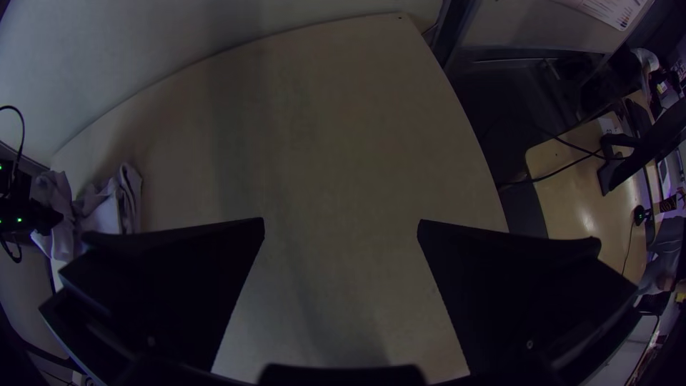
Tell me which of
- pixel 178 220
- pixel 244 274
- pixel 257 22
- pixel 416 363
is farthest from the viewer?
pixel 257 22

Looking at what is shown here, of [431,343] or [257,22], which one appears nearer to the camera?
[431,343]

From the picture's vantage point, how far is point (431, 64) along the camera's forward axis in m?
0.40

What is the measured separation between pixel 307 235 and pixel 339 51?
12.36 inches

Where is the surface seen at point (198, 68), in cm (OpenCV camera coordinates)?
(-29.3, -19.3, 41.4)

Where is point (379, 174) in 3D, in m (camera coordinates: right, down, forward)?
(0.053, 0.015, 0.343)

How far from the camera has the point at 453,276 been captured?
76mm

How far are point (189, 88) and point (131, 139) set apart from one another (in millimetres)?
173

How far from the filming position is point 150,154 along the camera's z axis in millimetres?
360

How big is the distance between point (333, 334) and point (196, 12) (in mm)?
571

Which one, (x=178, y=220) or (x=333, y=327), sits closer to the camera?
(x=333, y=327)

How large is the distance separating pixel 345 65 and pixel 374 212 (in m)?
0.25

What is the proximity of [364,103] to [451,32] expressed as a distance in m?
0.39

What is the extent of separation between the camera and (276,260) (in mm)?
309

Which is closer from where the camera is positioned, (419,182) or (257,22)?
(419,182)

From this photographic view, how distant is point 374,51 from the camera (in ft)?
1.34

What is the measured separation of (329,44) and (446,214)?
1.151 feet

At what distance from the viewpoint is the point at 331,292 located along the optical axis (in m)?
0.29

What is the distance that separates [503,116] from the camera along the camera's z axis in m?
1.35

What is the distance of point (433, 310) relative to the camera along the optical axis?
0.28 meters

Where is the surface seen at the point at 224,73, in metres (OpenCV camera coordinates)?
(-0.222, -0.169, 0.405)

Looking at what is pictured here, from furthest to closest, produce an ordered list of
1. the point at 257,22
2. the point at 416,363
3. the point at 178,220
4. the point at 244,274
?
the point at 257,22 > the point at 178,220 > the point at 416,363 > the point at 244,274

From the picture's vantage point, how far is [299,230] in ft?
1.05
